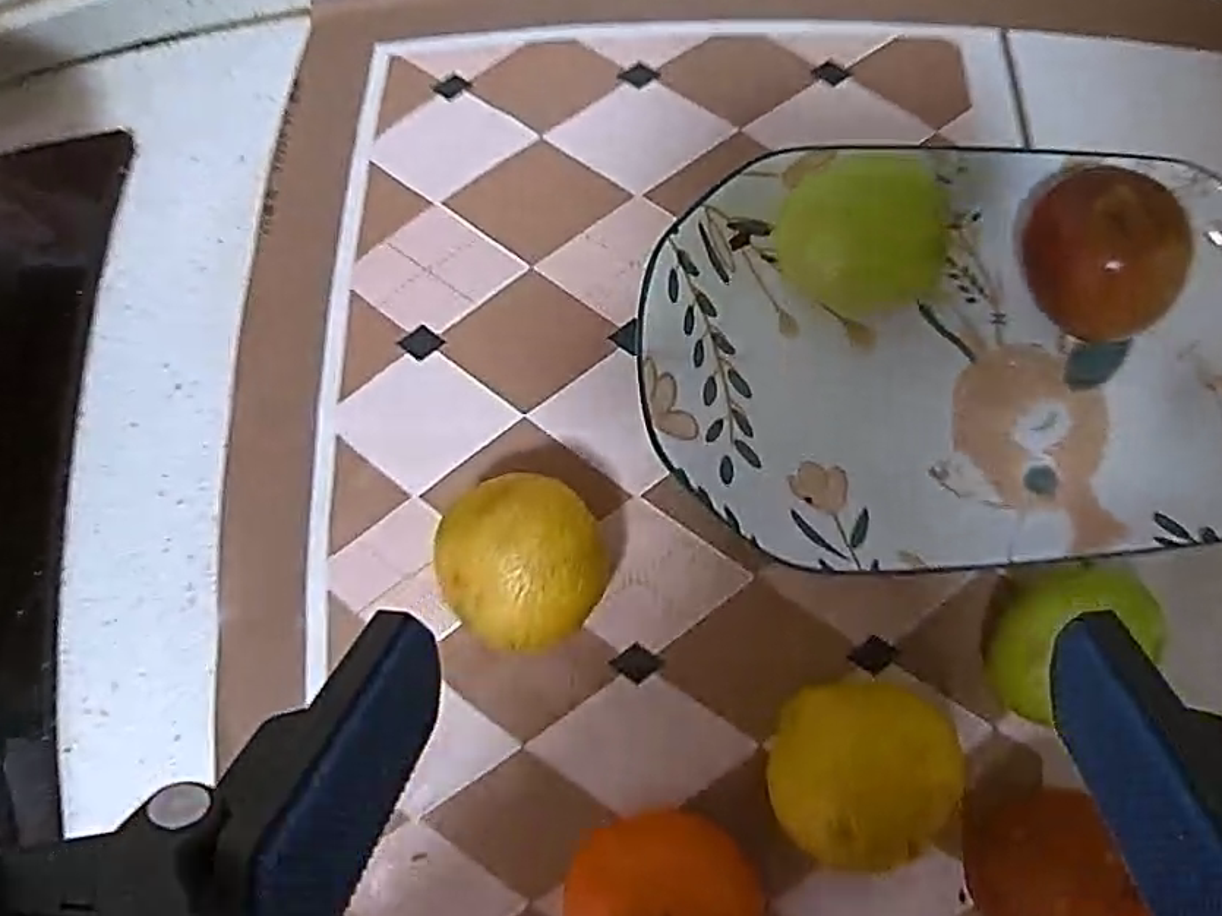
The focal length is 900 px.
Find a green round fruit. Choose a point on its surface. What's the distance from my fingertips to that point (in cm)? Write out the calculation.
Where the fingertips would meet: at (738, 606), depth ≈ 13.1 cm
Green round fruit: at (858, 239), depth ≈ 29.0 cm
Forward = object depth - fingertip depth = 29.0 - 13.1 = 15.9 cm
Right of the fingertips ≈ 3.9 cm
Down from the fingertips ≈ -7.9 cm
Straight-line distance = √(forward² + right² + down²) = √(15.9² + 3.9² + (-7.9)²) = 18.2 cm
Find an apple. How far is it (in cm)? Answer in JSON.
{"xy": [1110, 245], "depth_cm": 28.5}
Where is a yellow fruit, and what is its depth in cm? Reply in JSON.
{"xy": [865, 773], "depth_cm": 23.9}
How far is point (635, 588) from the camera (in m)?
0.308
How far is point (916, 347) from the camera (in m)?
0.329
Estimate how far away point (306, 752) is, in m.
0.081
